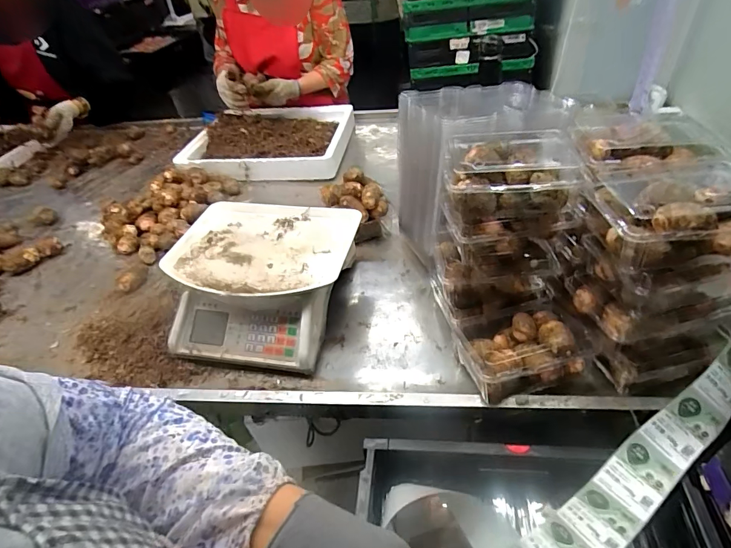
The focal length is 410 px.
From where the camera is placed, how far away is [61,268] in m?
0.985

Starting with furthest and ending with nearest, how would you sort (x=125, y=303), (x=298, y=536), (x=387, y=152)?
(x=387, y=152) → (x=125, y=303) → (x=298, y=536)

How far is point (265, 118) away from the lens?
1416 mm

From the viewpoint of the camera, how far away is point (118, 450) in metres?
0.335

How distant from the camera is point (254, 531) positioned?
0.291 meters

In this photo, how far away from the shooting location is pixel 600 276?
532 millimetres

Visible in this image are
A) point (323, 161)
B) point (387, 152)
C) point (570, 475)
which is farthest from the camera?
point (387, 152)

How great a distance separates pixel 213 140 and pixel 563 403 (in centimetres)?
126.3

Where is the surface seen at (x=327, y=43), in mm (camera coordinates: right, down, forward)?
(-128, -796, 1428)

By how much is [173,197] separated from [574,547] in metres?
1.081

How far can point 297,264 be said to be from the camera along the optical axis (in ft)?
2.226

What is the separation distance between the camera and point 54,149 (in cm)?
159.4

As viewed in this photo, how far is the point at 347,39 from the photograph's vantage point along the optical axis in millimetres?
1423

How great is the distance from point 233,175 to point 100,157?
0.609 metres

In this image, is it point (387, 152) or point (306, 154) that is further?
point (387, 152)

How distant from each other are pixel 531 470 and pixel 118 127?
181.9 centimetres

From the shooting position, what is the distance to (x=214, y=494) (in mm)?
306

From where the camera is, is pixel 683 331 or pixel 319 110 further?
pixel 319 110

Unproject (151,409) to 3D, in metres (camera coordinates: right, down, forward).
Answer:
(-0.180, 0.115, 0.361)

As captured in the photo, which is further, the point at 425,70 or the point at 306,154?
the point at 425,70

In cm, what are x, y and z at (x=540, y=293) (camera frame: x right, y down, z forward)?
(28.2, 3.0, 64.3)

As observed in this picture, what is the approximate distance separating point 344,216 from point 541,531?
54.8 centimetres

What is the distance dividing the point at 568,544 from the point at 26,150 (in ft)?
6.331
